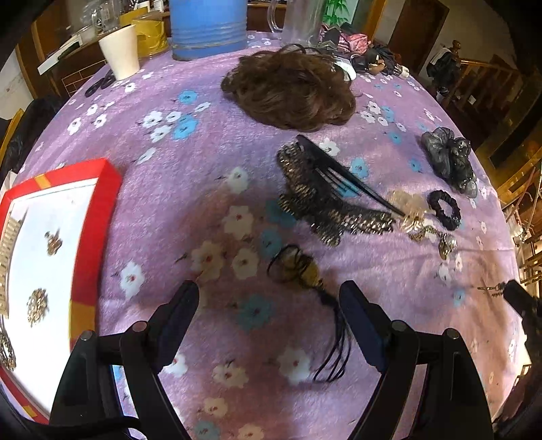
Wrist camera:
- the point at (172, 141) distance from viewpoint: 6.8 in
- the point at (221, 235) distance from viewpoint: 5.5 in
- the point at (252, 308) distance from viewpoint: 4.8 in
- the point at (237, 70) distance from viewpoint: 6.7 in
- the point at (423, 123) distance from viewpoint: 10.2 in
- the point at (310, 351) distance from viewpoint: 4.5 in
